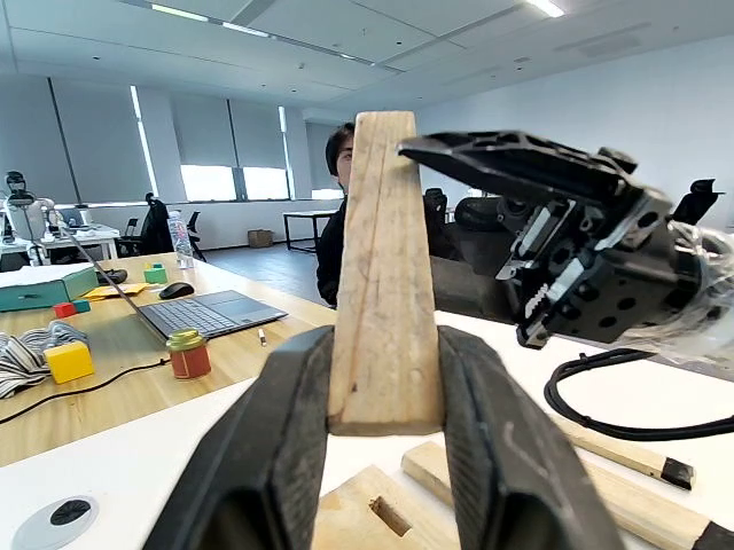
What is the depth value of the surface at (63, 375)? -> 20.9 inches
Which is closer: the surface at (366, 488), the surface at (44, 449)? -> the surface at (366, 488)
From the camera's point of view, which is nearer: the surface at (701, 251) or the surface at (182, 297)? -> the surface at (701, 251)
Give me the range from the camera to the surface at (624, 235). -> 5.2 inches
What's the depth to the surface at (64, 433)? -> 16.5 inches
